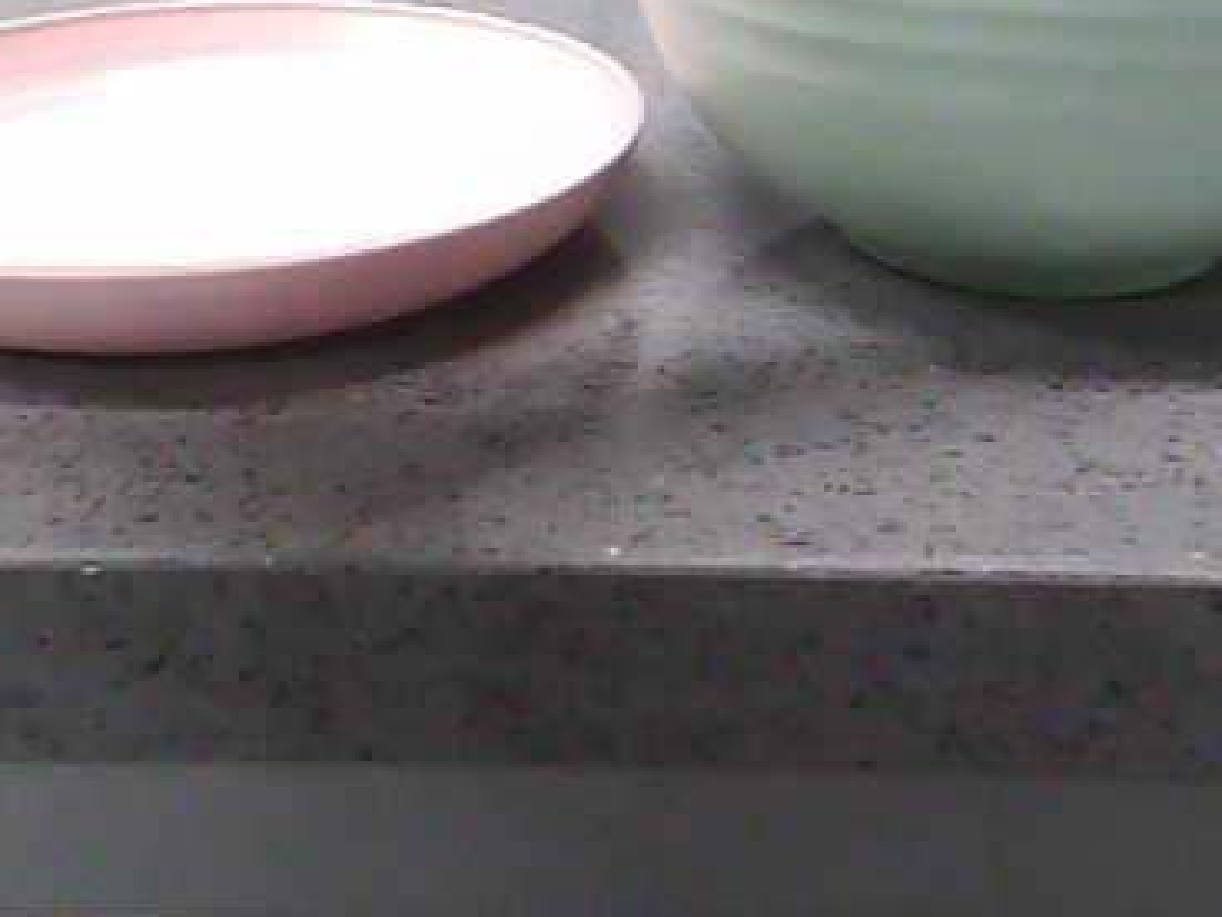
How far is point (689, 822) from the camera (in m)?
0.294
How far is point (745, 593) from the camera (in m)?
0.251
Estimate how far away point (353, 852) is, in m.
0.298
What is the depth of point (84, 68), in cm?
44.3
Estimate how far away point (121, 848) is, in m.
0.299
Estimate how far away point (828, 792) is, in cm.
29.1
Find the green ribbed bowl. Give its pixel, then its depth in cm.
(1011, 14), 26.7 cm
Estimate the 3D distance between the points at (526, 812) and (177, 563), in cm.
8.3
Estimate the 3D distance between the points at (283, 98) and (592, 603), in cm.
24.3
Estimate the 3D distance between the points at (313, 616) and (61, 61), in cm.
24.2
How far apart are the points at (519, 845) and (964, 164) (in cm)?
14.6
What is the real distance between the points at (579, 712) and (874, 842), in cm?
6.9
